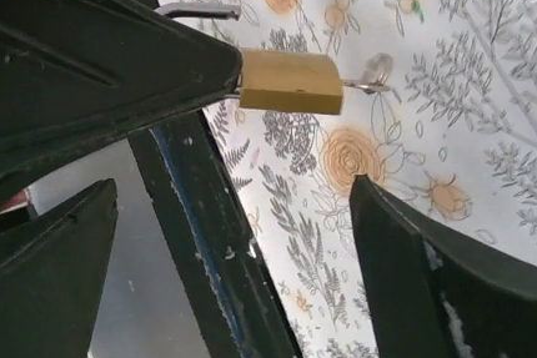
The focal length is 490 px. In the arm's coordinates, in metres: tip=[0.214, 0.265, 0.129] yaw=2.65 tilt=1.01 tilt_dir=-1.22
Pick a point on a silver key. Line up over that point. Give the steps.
Silver key: at (370, 79)
Where the gripper would land: (433, 125)
Error right in the picture ≈ -0.036 m
Error up in the picture ≈ 0.016 m
Picture right, in the arm's axes = (cos(yaw), sin(yaw)) = (cos(2.65), sin(2.65)) = (-0.882, 0.472)
Picture up, in the arm's axes = (-sin(yaw), cos(yaw)) = (-0.472, -0.882)
Move = error right · picture right + error up · picture up = -0.036 · (-0.882, 0.472) + 0.016 · (-0.472, -0.882) = (0.024, -0.031) m
New position = tip + move = (0.214, 0.265) + (0.024, -0.031) = (0.238, 0.234) m
Distance to move = √(0.024² + (-0.031)²) = 0.039 m
Lined up before moving (within 0.02 m)? 0.039 ≥ 0.02, so no
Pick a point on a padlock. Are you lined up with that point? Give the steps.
Padlock: at (290, 81)
Where the gripper would land: (433, 125)
Error right in the picture ≈ 0.005 m (measured parallel to the ground, though from here the point appears left of the landing spot)
Error up in the picture ≈ 0.032 m
Picture right, in the arm's axes = (cos(yaw), sin(yaw)) = (cos(2.65), sin(2.65)) = (-0.882, 0.472)
Picture up, in the arm's axes = (-sin(yaw), cos(yaw)) = (-0.472, -0.882)
Move = error right · picture right + error up · picture up = 0.005 · (-0.882, 0.472) + 0.032 · (-0.472, -0.882) = (-0.020, -0.026) m
New position = tip + move = (0.214, 0.265) + (-0.020, -0.026) = (0.194, 0.239) m
Distance to move = √((-0.020)² + (-0.026)²) = 0.033 m
Lined up (within 0.02 m)? 0.033 ≥ 0.02, so no
